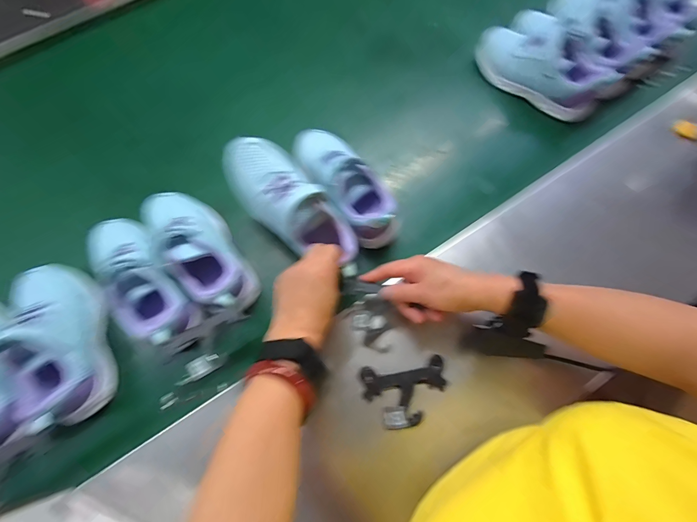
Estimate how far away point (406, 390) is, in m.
0.374
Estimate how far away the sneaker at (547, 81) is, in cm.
53.5
